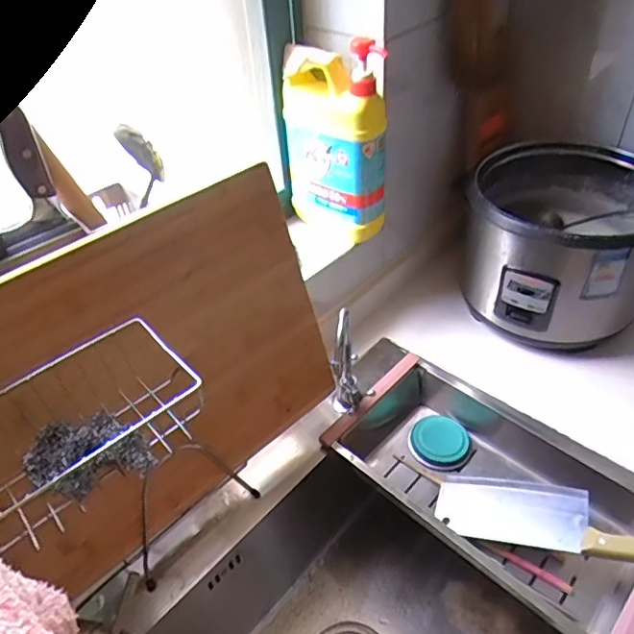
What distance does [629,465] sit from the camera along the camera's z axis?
71.7 cm

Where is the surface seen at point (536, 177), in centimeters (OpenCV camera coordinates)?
(35.2, -22.4, 88.1)

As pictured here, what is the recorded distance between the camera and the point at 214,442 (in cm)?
61.3

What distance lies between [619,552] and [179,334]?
1.671 ft

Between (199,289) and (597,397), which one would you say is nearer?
(199,289)

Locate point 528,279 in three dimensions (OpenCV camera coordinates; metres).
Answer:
(0.278, -0.050, 0.719)

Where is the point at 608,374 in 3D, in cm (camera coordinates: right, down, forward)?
(39.4, 7.7, 74.2)

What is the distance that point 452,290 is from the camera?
86.4 centimetres

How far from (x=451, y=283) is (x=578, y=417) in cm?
26.4

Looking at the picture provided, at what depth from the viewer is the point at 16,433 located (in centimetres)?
44.1

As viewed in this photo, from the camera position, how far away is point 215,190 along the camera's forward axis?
53.1 centimetres

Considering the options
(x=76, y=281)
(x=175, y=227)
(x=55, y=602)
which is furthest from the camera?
(x=175, y=227)

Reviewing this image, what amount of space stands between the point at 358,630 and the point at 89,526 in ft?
1.309

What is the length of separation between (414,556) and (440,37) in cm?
71.9

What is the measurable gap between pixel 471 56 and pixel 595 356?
1.454 feet

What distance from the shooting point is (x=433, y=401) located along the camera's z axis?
0.800 m

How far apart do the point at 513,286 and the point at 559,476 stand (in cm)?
25.2

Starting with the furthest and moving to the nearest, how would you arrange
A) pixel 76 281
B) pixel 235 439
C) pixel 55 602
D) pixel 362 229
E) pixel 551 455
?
pixel 362 229 > pixel 551 455 > pixel 235 439 > pixel 76 281 > pixel 55 602

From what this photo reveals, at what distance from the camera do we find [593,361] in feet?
2.498

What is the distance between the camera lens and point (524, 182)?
0.899 meters

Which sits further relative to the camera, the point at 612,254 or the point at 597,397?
the point at 597,397

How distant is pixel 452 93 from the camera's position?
802 mm

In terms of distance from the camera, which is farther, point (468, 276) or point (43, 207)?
point (468, 276)
